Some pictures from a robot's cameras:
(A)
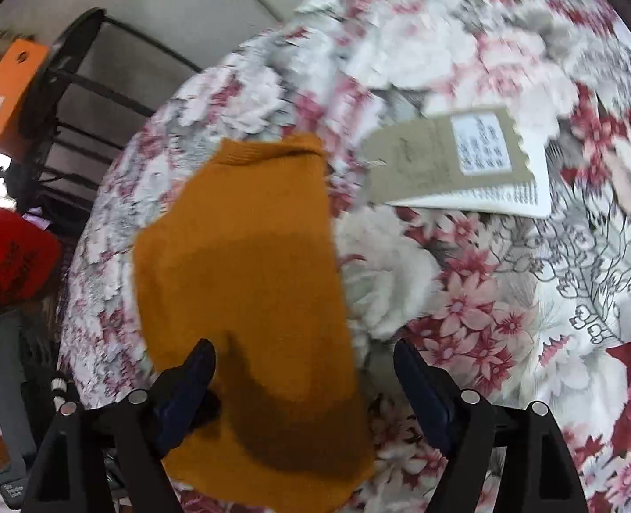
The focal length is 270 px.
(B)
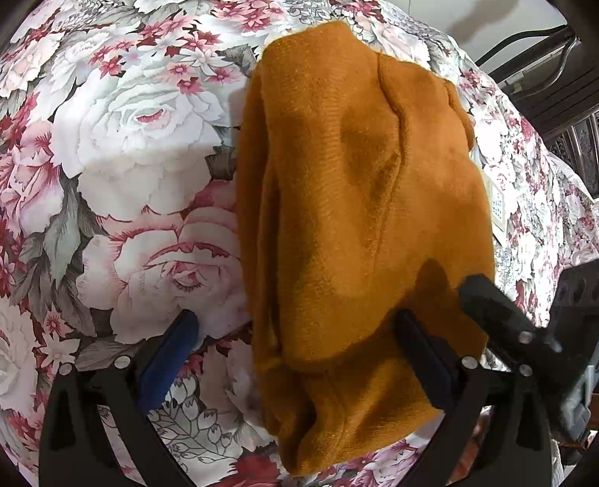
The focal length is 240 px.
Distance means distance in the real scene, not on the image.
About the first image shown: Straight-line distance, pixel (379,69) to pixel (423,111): 4.5cm.
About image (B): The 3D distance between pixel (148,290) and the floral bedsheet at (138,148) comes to 6.8cm.
